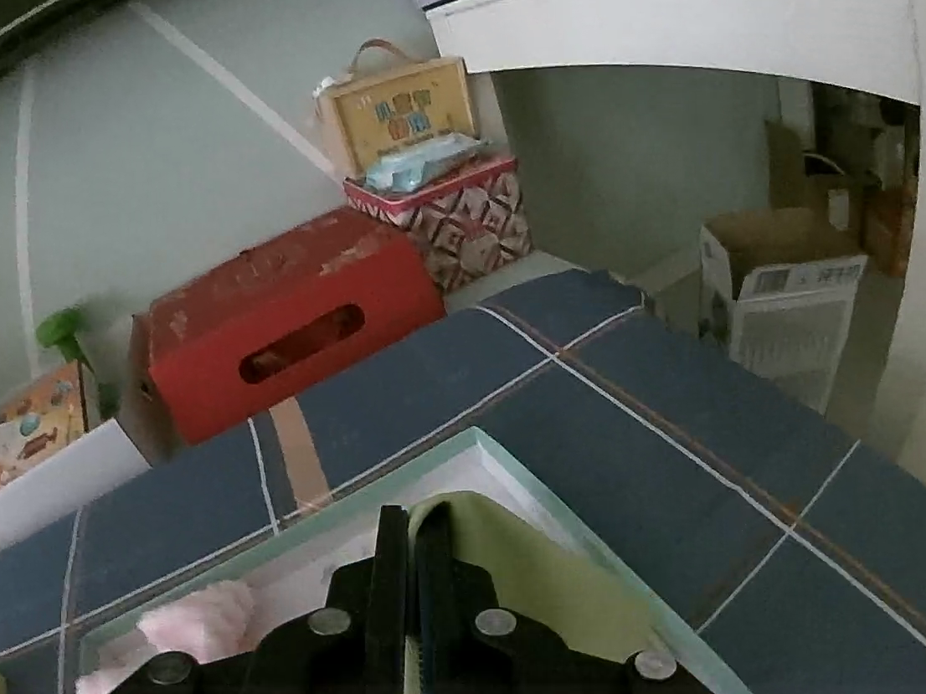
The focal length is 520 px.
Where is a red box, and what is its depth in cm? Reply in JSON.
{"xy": [341, 287], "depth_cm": 57.3}
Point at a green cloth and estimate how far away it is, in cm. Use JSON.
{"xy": [545, 582], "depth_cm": 12.4}
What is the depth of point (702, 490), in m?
0.253
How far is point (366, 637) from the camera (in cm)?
7.8
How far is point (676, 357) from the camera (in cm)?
34.6
